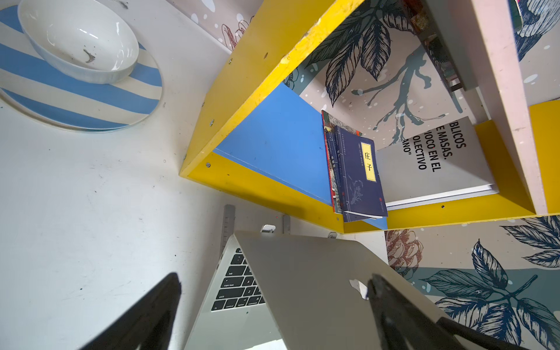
For pixel (383, 39) and the black keyboard, whose distance to the camera is larger? Answer: Pixel (383, 39).
